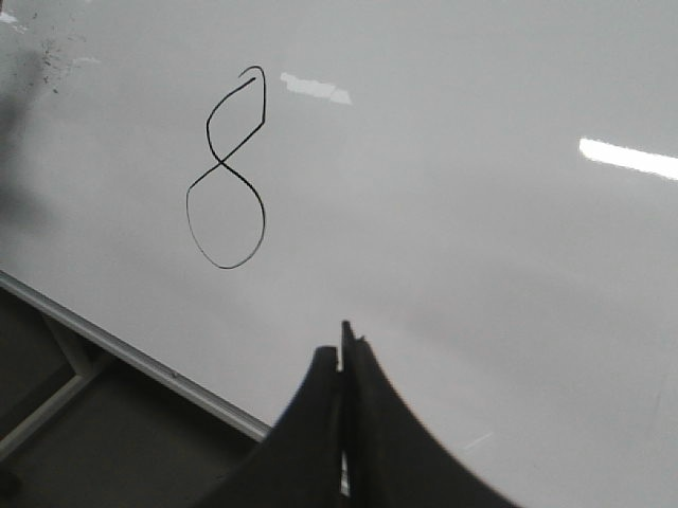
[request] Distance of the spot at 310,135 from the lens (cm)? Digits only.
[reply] 40.8
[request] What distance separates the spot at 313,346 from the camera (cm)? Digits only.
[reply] 42.7
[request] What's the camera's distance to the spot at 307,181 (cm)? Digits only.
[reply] 41.3
